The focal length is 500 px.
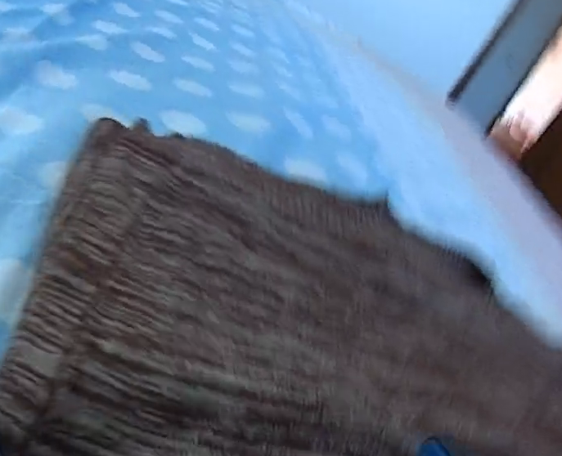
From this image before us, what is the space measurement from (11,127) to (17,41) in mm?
114

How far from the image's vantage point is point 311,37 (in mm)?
834

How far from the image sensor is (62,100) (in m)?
0.256

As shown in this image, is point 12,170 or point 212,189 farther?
point 212,189

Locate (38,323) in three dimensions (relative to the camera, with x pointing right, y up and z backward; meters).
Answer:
(-0.072, -0.027, -0.135)

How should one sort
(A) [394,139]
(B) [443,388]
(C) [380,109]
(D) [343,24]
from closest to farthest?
(B) [443,388], (A) [394,139], (C) [380,109], (D) [343,24]

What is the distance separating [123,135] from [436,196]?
1.032 feet

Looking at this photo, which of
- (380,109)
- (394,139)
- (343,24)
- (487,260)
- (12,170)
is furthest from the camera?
(343,24)

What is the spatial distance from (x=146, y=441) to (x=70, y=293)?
0.054 metres

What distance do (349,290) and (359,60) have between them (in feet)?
2.504

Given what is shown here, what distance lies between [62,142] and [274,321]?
0.134 m

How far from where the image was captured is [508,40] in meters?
3.810

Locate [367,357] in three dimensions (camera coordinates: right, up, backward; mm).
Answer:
(38, -54, -208)

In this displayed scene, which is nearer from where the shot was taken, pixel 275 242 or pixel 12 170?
pixel 12 170

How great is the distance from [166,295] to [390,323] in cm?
11.4

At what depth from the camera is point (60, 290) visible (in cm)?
14.9

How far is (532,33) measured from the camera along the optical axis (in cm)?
377.6

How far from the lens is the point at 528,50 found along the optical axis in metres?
3.863

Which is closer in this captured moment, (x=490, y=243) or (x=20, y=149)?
(x=20, y=149)

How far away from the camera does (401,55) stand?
87.59 inches

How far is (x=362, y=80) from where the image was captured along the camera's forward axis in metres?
0.729

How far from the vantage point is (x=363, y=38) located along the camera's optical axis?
2159mm

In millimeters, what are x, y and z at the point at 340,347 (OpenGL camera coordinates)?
(26, -49, -204)
